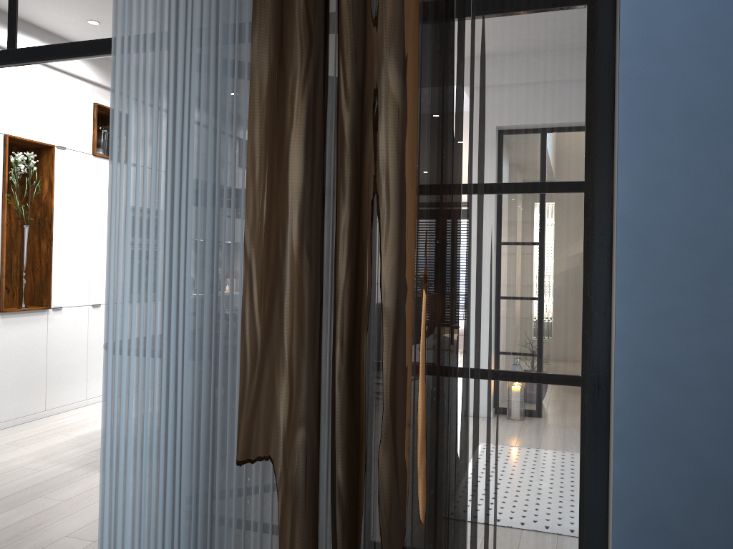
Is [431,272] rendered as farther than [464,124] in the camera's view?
No

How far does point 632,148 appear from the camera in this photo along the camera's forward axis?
175 cm

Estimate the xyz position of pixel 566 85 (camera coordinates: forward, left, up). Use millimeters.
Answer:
(1696, -535, 462)

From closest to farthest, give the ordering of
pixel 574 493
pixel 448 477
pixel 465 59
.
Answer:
1. pixel 448 477
2. pixel 574 493
3. pixel 465 59

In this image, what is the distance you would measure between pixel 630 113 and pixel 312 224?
37.0 inches

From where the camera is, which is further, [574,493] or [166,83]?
[166,83]

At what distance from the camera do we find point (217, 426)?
1696 mm

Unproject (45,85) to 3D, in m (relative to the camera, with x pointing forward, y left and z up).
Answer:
(5.50, 2.78, 1.50)

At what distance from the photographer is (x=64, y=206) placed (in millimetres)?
5721

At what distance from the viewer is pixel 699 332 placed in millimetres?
1690

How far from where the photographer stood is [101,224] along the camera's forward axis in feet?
20.2

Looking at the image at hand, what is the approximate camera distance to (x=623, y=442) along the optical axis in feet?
5.72

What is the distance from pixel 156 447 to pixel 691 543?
4.82ft

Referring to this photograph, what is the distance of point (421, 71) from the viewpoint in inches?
60.4

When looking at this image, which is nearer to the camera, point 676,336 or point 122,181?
point 676,336

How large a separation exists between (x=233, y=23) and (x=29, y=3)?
106 centimetres

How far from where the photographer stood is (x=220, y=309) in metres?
1.70

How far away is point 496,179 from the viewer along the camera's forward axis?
68.9 inches

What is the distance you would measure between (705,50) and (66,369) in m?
5.69

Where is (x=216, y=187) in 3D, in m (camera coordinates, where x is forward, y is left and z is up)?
(1.71, 0.40, 0.19)

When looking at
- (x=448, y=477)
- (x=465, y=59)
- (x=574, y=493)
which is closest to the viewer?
(x=448, y=477)

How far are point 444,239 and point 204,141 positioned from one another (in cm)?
73

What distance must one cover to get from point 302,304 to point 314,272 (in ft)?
0.27
